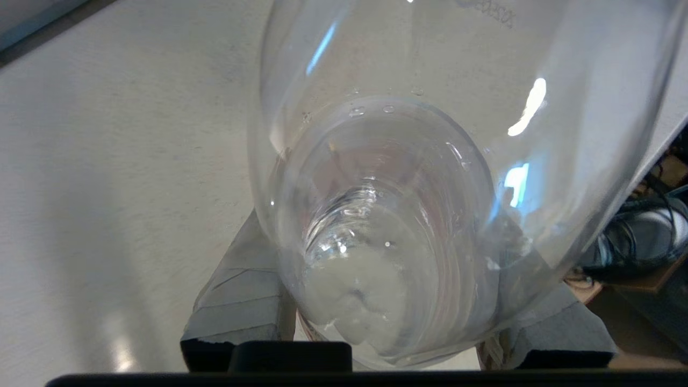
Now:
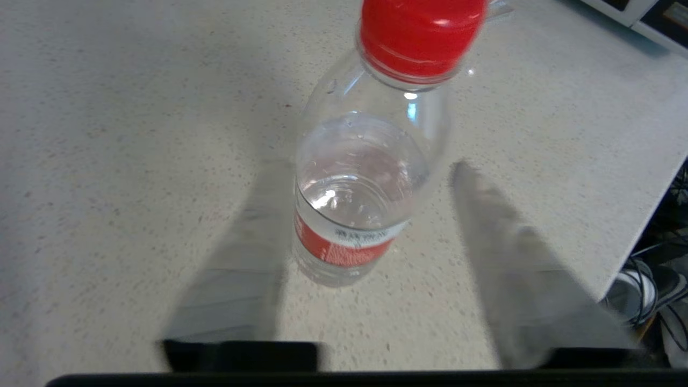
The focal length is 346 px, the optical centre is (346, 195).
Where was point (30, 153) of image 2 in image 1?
[125, 183]
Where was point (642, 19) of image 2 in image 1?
out of view
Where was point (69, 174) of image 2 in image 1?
[152, 196]
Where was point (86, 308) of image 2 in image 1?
[181, 289]
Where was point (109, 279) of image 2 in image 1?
[192, 269]
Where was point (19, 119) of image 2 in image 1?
[113, 157]
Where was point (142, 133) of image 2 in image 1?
[196, 157]
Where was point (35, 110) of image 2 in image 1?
[121, 149]
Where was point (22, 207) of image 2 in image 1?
[129, 223]
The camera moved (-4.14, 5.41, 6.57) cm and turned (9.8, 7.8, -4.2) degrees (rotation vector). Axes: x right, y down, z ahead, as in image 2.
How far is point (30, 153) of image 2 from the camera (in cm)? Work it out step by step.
Match in image 1: (125, 183)
Lens distortion: small
Without the rotation = (125, 183) rotated by (-9.8, -7.8, 4.2) degrees = (50, 224)
Disparity in y = 224 − 153 = 71 px
Pixels from centre = 224 − 195 = 29 px
Depth = (focal length × move down − pixels from centre × move ahead) / disparity = (346 × 5.41 − 29 × 6.57) / 71 = (1871.86 − 190.53) / 71 = 1681.33 / 71 = 23.7 cm
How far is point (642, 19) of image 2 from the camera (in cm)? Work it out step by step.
Match in image 1: out of view, so can't triangulate
Depth ≈ 41.2 cm
